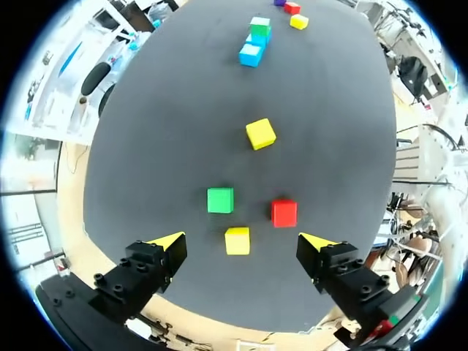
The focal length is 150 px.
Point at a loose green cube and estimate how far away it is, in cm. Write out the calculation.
Pixel: (221, 199)
Opposite edges: (207, 200), (233, 200)
Span in the image = 233 - 207 = 26 px
True span ≈ 3.4 cm
Distance = focal length · true span / span in the image = 150 · 3.4 / 26 = 19.6 cm
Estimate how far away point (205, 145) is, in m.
0.223
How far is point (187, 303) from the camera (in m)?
0.226
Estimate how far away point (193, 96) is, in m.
0.225
